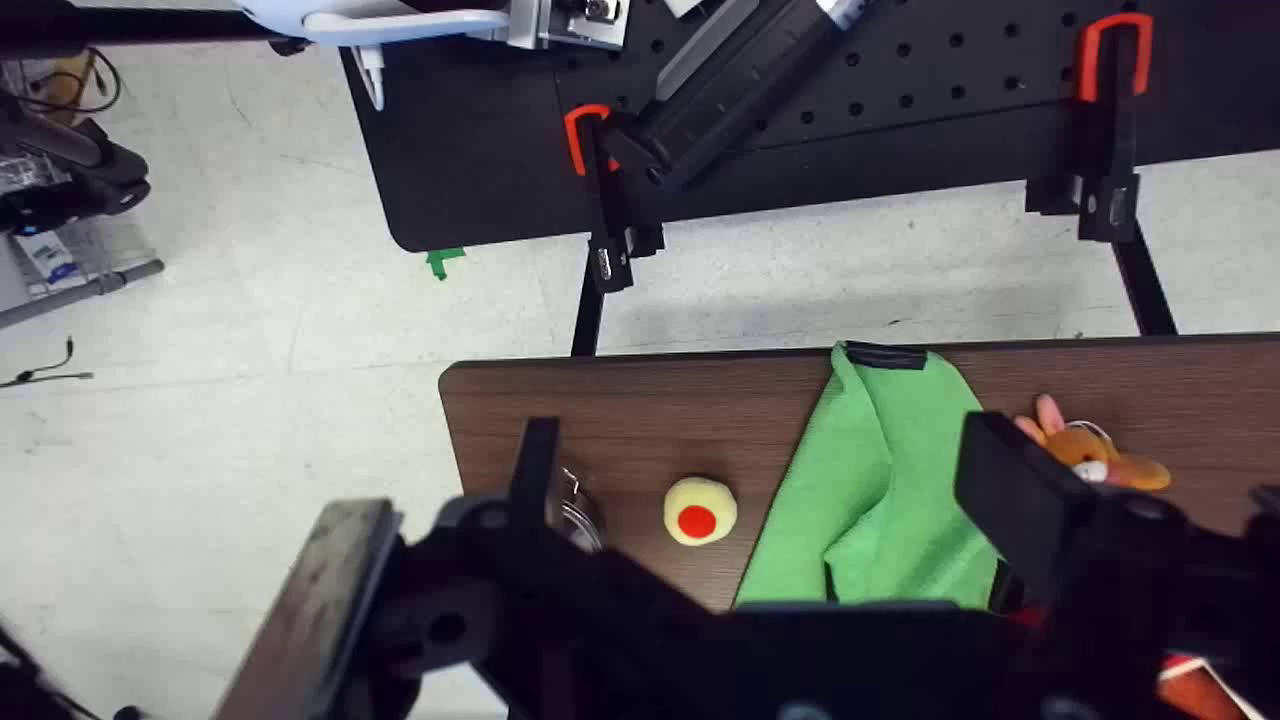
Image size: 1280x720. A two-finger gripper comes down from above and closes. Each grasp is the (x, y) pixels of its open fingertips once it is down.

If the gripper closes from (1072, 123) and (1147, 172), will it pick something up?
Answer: Yes

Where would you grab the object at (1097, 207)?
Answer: [[1062, 137], [1144, 138]]

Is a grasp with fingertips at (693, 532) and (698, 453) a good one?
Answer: Yes

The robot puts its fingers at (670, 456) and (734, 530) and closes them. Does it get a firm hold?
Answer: Yes

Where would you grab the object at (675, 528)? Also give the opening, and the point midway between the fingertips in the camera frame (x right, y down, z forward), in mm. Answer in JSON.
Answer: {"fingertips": [[656, 483], [752, 506]], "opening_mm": 71, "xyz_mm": [45, 97, 536]}

